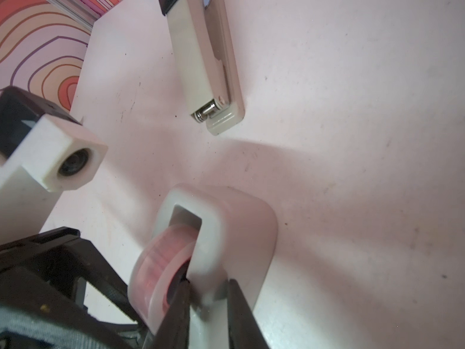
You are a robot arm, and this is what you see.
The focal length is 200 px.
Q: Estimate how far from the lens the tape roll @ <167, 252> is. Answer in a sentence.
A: Looking through the camera, the tape roll @ <167, 252> is about 106 millimeters away.
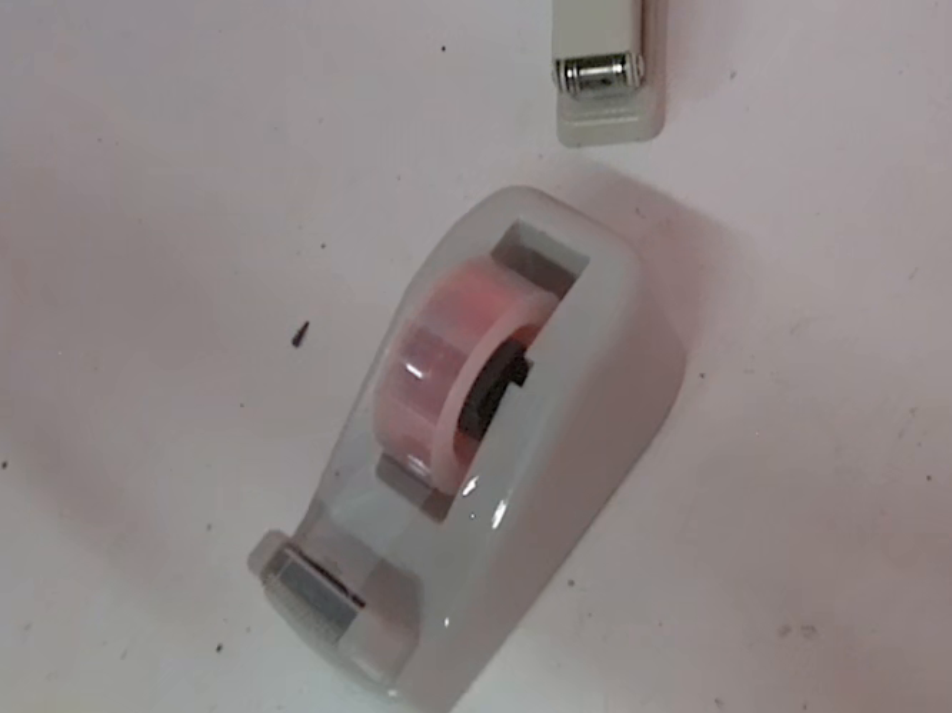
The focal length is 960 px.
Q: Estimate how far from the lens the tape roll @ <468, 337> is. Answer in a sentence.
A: Looking through the camera, the tape roll @ <468, 337> is about 212 millimeters away.
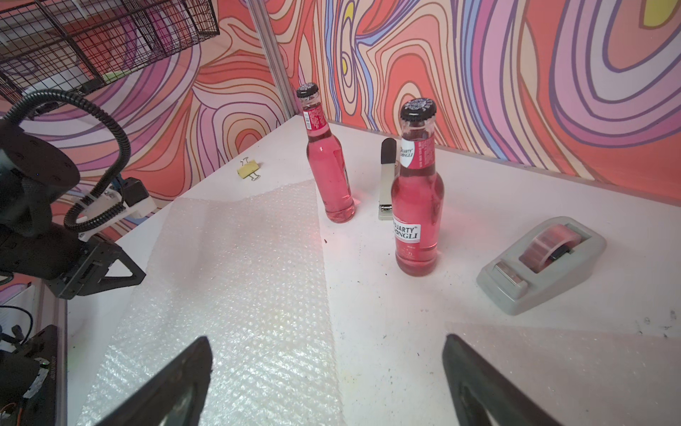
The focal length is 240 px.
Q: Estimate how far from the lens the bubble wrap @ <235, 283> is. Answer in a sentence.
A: Looking through the camera, the bubble wrap @ <235, 283> is about 392 millimeters away.
